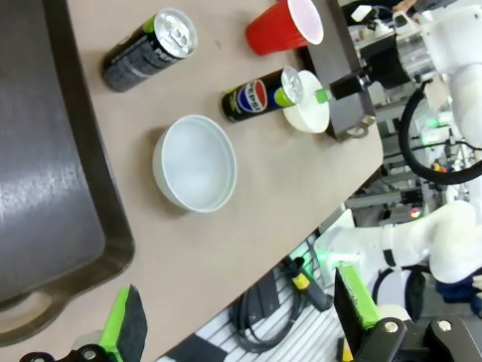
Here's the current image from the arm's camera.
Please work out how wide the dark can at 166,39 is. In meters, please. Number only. 0.049
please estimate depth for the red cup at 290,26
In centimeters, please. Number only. 53.2
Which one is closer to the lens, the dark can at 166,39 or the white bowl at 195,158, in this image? dark can
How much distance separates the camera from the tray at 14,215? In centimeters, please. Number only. 30.7
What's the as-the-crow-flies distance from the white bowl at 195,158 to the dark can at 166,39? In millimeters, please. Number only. 186
